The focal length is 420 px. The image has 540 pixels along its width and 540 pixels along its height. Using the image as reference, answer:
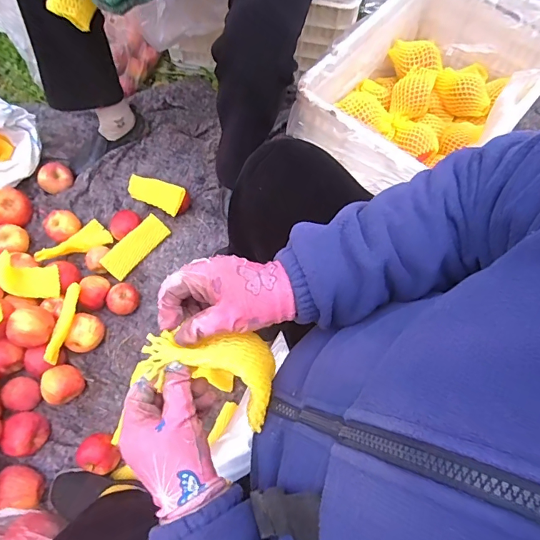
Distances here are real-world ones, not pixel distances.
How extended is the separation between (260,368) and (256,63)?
1.653 feet

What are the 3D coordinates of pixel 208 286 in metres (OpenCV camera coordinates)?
(-0.051, 0.014, 0.348)

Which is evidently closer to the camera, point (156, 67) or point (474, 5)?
point (474, 5)

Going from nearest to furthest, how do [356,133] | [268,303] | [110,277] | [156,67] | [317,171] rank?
[268,303] → [317,171] → [356,133] → [110,277] → [156,67]

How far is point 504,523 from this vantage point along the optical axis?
0.154 meters

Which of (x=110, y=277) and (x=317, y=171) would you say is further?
(x=110, y=277)

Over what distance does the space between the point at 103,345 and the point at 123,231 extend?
9.80 inches

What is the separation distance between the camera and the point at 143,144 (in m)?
1.042

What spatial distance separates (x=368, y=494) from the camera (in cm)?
19.8

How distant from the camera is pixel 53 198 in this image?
0.979 m

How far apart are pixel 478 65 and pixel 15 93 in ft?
3.802

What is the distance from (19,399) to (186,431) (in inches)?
25.07

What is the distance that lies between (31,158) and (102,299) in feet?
1.234

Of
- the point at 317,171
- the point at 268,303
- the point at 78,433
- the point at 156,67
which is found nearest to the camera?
the point at 268,303

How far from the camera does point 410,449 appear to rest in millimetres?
187

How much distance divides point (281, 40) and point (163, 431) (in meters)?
0.590

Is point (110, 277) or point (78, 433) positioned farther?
point (110, 277)

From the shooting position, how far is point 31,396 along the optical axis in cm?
79.8

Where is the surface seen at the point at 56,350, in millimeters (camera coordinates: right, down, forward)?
(-410, 154, 793)

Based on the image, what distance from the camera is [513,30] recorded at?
2.863 ft

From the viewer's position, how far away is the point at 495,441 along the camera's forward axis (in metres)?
0.166

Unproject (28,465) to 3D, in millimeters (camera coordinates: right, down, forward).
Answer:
(-462, 375, 791)

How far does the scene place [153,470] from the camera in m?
0.316
